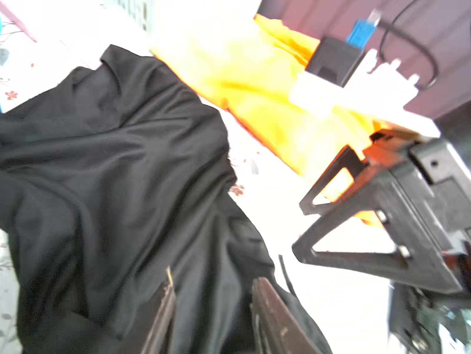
- How far is the yellow cloth located at [242, 68] from my fingertips?
- 36cm
